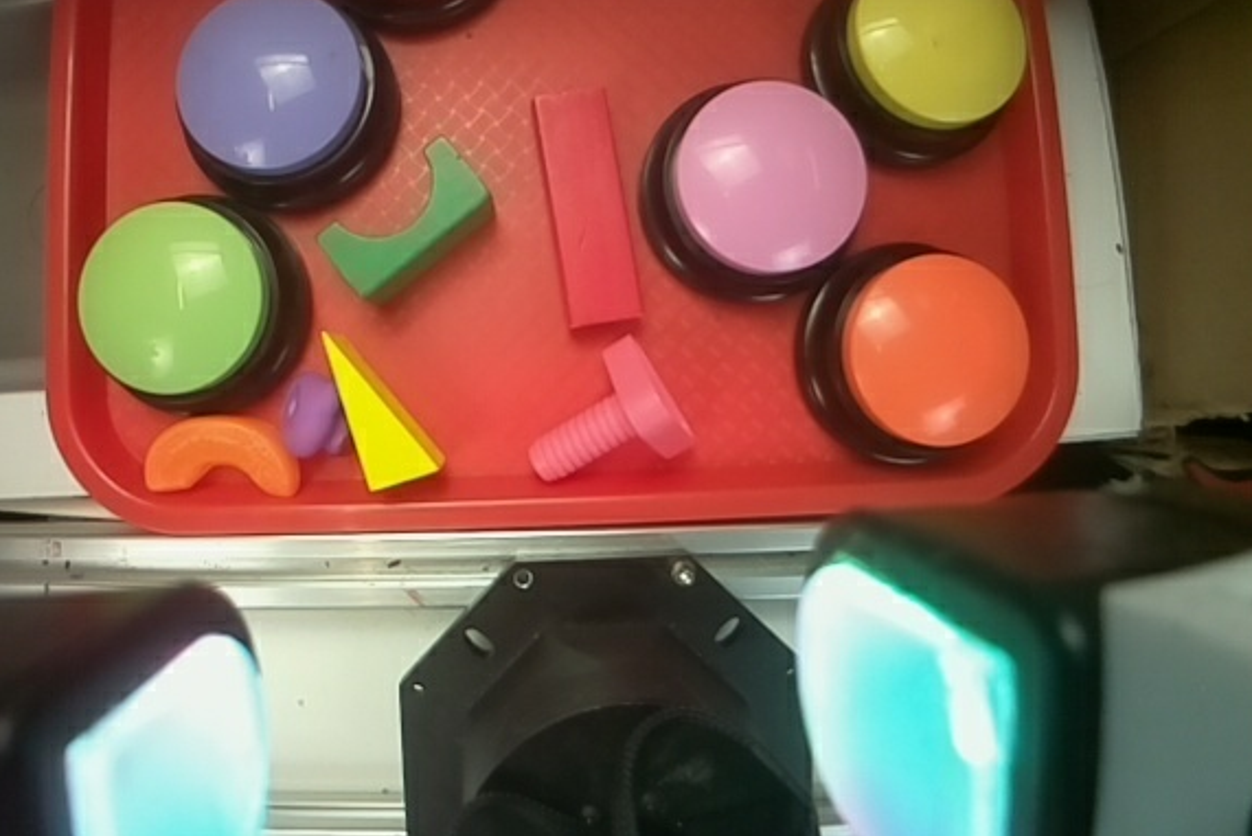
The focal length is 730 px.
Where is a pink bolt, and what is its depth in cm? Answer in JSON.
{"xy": [636, 411], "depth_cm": 24.7}
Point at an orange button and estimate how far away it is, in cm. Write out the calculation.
Pixel: (935, 330)
Edges: (935, 255), (935, 446)
Apparent size = 446 - 255 = 191 px
True size ~ 6.9 cm
Distance from the camera = focal length * true size / apparent size = 730 * 6.9 / 191 = 26.4 cm
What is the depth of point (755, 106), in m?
0.260
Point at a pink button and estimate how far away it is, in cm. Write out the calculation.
Pixel: (768, 161)
Edges: (769, 82), (769, 273)
Apparent size = 273 - 82 = 191 px
True size ~ 7.0 cm
Distance from the camera = focal length * true size / apparent size = 730 * 7.0 / 191 = 26.8 cm
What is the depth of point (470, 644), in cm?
26.5
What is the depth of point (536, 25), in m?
0.295
